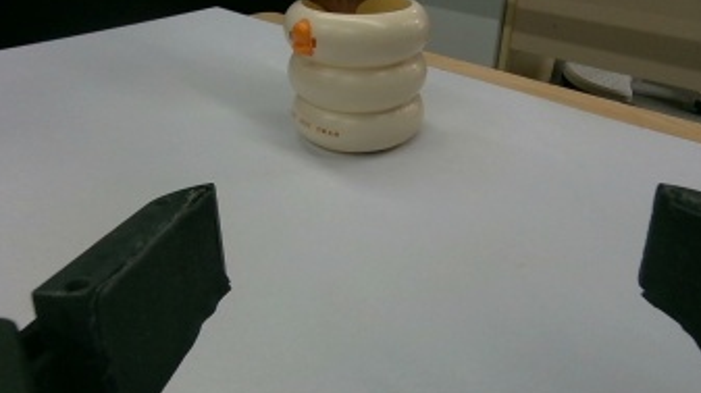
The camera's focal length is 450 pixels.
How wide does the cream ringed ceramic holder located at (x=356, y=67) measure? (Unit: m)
0.096
